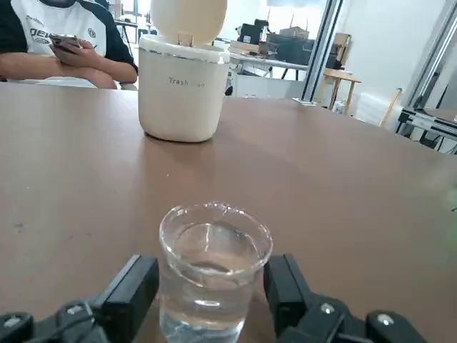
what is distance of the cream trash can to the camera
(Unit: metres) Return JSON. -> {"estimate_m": 0.37}
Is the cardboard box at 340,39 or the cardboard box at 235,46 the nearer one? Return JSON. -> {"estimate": "cardboard box at 235,46"}
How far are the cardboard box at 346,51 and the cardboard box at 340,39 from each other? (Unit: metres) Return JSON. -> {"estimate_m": 0.21}
